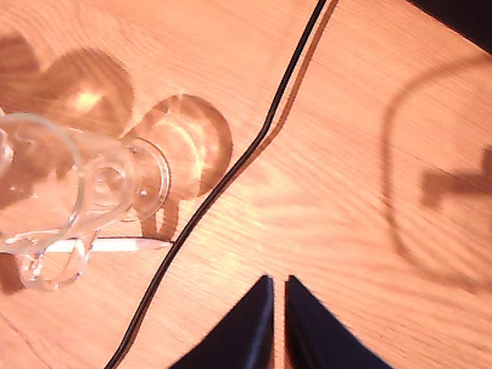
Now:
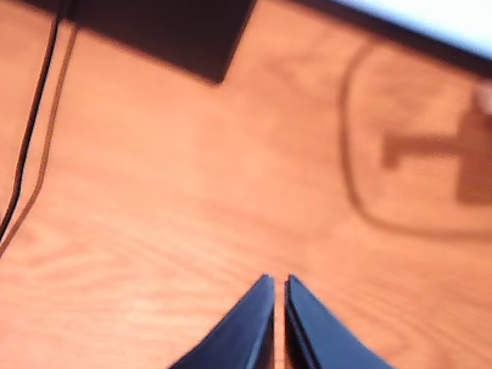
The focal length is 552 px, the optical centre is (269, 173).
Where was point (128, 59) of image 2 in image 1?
[406, 10]
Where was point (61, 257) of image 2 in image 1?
[288, 204]
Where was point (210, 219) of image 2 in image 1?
[458, 202]
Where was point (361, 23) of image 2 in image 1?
out of view
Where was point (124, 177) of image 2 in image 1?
[373, 136]
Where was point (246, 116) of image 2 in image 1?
out of view
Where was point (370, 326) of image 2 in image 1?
out of view
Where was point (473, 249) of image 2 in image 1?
out of view
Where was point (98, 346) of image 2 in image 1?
hidden
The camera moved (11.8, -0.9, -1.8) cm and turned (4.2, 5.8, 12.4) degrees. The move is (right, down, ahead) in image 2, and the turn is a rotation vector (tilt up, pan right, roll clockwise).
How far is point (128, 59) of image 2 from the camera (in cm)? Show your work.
Same point in image 1: (406, 10)
Lens distortion: small
With the camera's turn undone = (406, 10) rotated by (-4.2, -5.8, -12.4) degrees = (314, 37)
Shift in x = 314 - 128 = 186 px
Pixels from centre = 314 - 269 = 45 px
Depth = (focal length * move right - pixels from centre * move ahead) / shift = (552 * 11.8 - 45 * (-1.8)) / 186 = (6513.6 - (-81)) / 186 = 6594.6 / 186 = 35.5 cm
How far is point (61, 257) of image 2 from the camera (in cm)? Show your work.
Same point in image 1: (288, 204)
Lens distortion: small
With the camera's turn undone = (288, 204) rotated by (-4.2, -5.8, -12.4) degrees = (243, 246)
Shift in x = 243 - 61 = 182 px
Pixels from centre = 243 - 269 = -26 px
Depth = (focal length * move right - pixels from centre * move ahead) / shift = (552 * 11.8 - (-26) * (-1.8)) / 182 = (6513.6 - 46.8) / 182 = 6466.8 / 182 = 35.5 cm
